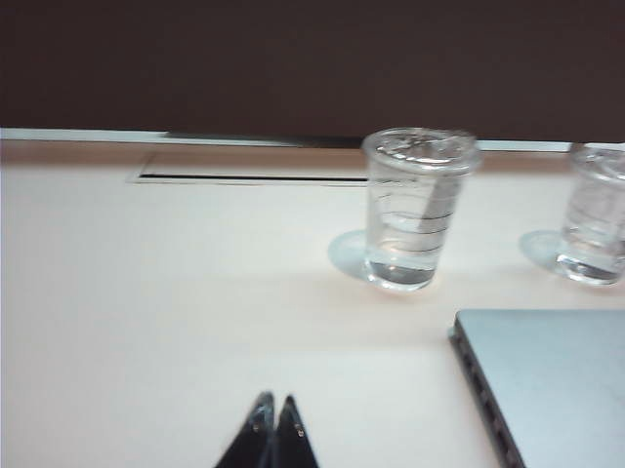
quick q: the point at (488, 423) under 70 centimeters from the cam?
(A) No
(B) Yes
B
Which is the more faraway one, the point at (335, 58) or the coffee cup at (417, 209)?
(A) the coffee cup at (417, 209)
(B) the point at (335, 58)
B
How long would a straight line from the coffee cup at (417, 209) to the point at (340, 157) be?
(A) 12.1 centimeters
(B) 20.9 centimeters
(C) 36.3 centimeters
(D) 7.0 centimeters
C
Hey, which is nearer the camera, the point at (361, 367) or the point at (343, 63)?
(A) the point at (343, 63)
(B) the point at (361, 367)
B
